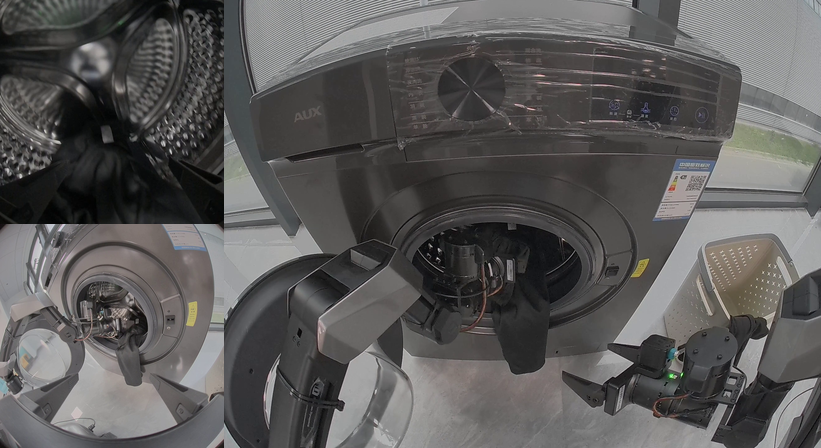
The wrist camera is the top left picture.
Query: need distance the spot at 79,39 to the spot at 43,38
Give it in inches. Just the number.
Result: 2.7
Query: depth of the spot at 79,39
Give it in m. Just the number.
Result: 0.158
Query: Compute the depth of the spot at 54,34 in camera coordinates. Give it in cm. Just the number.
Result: 14.5
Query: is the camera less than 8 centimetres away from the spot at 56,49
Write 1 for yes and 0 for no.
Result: 0
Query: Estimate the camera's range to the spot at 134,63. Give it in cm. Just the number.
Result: 21.1
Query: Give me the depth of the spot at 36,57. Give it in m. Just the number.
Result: 0.159
